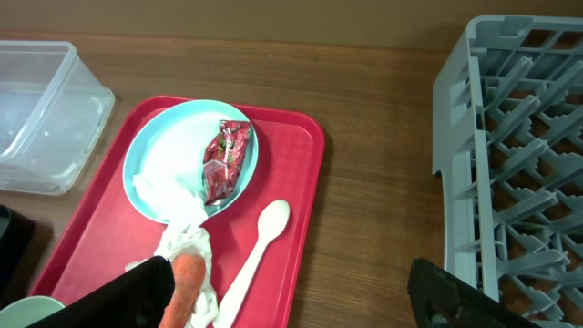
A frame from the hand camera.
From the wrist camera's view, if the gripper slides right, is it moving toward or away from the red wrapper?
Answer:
Away from.
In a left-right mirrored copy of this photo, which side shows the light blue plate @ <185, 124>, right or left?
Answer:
Right.
